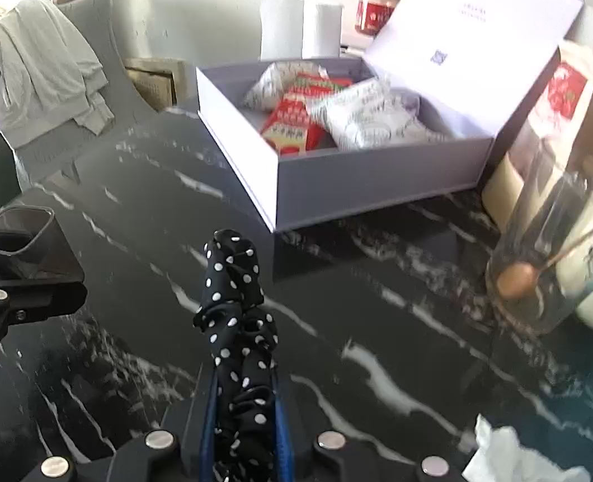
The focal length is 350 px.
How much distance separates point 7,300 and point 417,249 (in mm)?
249

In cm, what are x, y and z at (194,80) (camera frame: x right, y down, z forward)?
(-27.5, -47.6, 89.5)

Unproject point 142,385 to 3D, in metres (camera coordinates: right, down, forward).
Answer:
(-0.079, 0.075, 0.155)

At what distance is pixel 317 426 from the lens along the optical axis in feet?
0.261

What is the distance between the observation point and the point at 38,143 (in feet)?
2.247

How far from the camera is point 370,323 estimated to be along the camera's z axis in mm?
197

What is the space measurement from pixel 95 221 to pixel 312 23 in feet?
1.214

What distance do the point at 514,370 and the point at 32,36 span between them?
1.113 meters

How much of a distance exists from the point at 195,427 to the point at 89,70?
3.294 feet

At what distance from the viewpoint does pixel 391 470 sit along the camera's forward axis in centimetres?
6.5

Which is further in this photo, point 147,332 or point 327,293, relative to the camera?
point 327,293

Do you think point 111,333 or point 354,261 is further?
point 354,261

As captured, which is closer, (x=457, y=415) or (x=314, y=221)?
(x=457, y=415)

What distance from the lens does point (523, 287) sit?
0.193 meters

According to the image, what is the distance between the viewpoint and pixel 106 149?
32.3cm

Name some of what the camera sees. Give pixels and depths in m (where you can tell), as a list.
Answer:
- open white box (384, 186): 0.260 m
- glass jar (534, 253)

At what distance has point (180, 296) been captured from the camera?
0.198 m

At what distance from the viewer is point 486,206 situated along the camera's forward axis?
0.956ft
